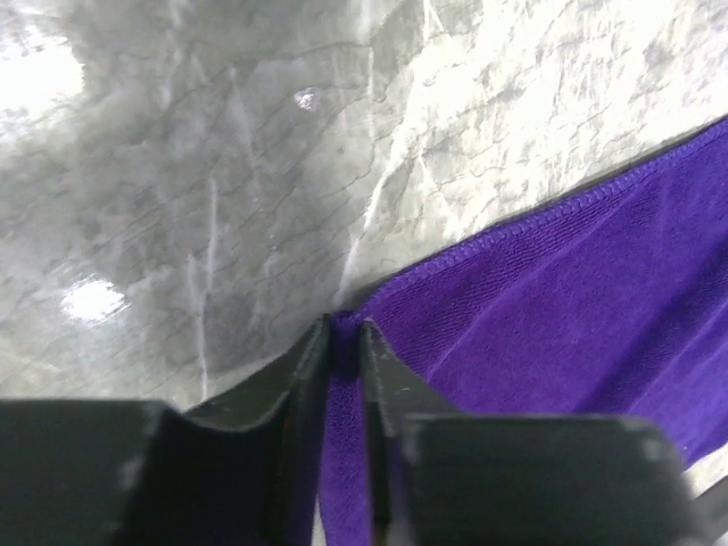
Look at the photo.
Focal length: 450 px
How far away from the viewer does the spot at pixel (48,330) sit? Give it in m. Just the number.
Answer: 0.117
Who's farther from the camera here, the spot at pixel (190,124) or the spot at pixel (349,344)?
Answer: spot at pixel (349,344)
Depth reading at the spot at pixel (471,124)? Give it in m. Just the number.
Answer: 0.143
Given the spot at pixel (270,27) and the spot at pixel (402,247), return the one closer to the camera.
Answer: spot at pixel (270,27)
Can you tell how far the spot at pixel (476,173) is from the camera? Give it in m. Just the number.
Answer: 0.152
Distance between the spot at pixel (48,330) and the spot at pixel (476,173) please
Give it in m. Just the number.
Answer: 0.136
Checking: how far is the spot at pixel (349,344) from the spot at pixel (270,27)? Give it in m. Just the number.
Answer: 0.096
